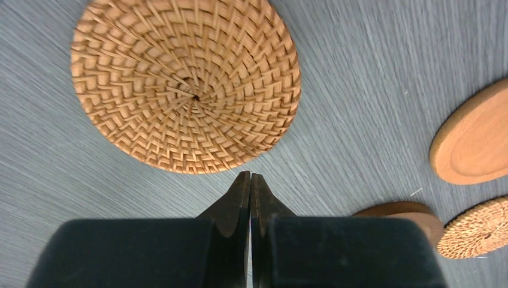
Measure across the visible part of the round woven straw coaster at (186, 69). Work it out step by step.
True size ≈ 10.5 cm
Edge pixels: (74, 87), (299, 87)
Size in pixels = 299 - 74 = 225 px
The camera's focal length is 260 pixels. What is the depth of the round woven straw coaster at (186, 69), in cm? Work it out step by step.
Depth = focal length * true size / size in pixels = 260 * 10.5 / 225 = 12.1 cm
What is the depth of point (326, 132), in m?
0.158
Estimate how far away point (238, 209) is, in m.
0.089
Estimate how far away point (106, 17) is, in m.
0.101
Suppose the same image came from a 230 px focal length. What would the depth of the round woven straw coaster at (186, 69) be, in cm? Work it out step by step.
Depth = focal length * true size / size in pixels = 230 * 10.5 / 225 = 10.7 cm
